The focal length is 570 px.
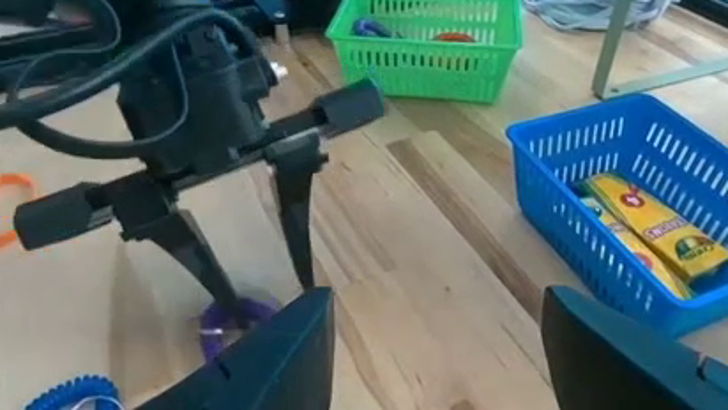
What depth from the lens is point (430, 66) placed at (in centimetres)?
45.4

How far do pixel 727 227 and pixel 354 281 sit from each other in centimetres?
22.2

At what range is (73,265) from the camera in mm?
352

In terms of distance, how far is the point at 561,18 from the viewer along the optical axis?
57.5 centimetres

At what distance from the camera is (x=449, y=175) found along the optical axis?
0.404 metres

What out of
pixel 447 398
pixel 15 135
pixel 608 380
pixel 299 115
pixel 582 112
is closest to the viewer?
pixel 608 380

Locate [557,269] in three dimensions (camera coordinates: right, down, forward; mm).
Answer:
(115, 38, 334)

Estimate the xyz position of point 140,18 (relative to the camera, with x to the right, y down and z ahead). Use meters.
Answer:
(-0.095, -0.080, 0.251)

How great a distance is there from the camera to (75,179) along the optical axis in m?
0.414

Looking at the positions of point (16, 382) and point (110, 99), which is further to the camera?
point (110, 99)

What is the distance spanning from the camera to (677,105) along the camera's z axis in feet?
1.525

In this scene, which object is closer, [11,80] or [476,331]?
[476,331]

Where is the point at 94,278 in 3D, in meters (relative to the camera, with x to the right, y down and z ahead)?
(-0.157, 0.043, 0.343)

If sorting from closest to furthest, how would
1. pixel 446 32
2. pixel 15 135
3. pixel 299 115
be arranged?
pixel 299 115
pixel 15 135
pixel 446 32

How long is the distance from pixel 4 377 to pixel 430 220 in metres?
0.248

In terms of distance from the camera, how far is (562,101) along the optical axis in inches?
18.58

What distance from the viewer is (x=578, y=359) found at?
0.088 meters

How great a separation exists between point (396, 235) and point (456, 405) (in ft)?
0.394

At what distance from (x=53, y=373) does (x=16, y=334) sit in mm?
38

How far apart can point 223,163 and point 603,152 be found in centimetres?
25.1

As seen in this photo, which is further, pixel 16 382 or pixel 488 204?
pixel 488 204

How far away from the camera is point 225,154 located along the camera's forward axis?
0.269m

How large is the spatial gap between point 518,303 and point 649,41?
14.67 inches
